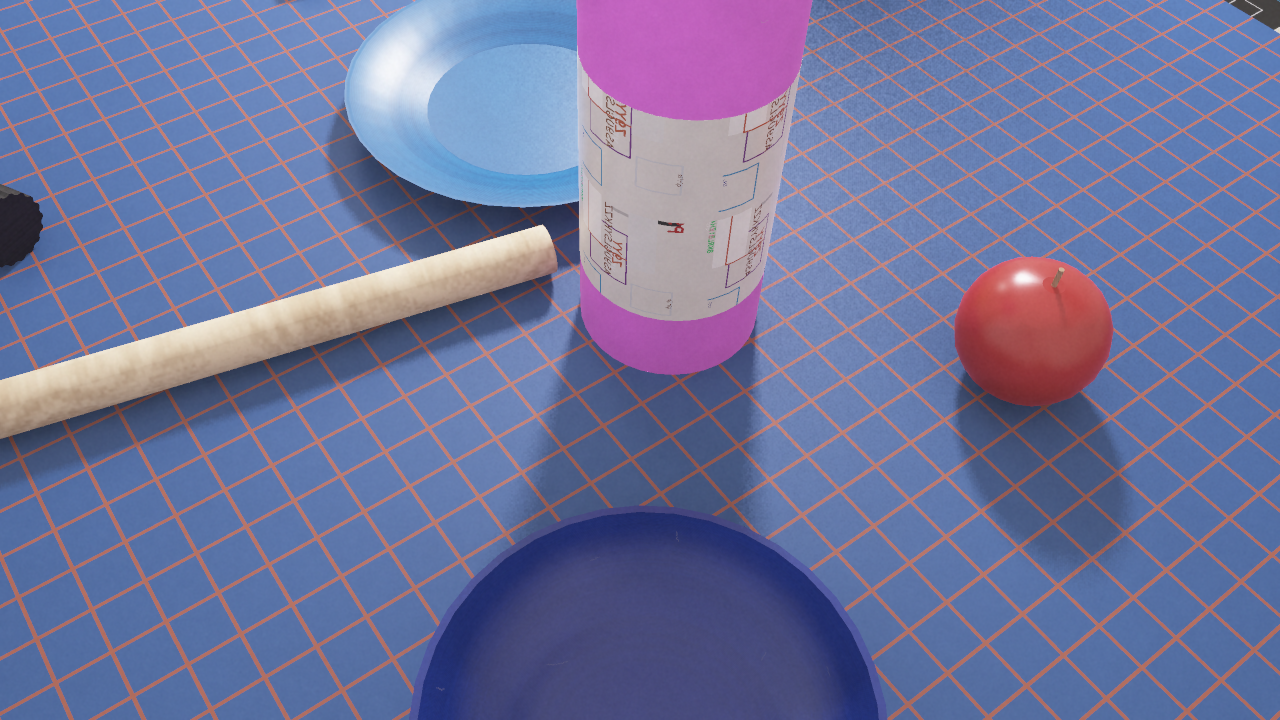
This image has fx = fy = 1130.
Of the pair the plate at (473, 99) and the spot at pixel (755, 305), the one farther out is the plate at (473, 99).
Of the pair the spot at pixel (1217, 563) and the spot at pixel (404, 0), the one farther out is the spot at pixel (404, 0).
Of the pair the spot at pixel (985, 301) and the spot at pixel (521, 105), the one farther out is the spot at pixel (521, 105).
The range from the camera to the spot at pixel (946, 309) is 57.0 centimetres.
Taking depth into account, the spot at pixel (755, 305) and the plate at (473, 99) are 22.5 centimetres apart.
